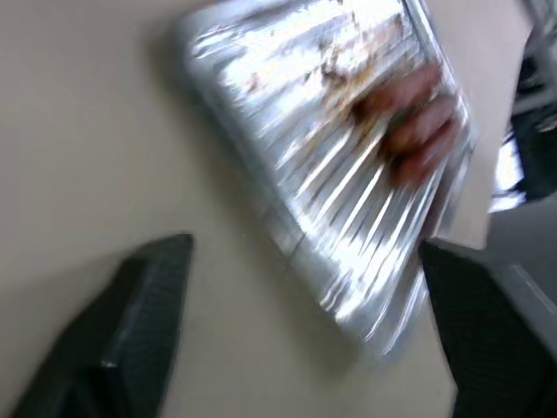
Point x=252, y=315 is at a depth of 109 millimetres.
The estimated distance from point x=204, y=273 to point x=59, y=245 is 36 millimetres.
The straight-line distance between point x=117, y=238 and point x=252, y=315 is 43 millimetres.
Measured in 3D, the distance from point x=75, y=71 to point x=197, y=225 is 46 millimetres.
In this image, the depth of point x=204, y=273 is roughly 104 millimetres.
